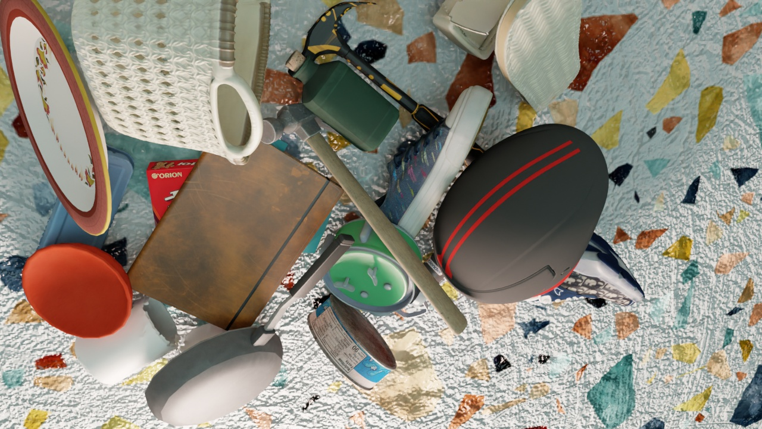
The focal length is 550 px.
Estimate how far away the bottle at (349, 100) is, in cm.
61.0
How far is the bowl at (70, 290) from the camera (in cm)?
61.5
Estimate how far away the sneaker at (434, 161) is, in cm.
66.8
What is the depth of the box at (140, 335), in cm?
68.6
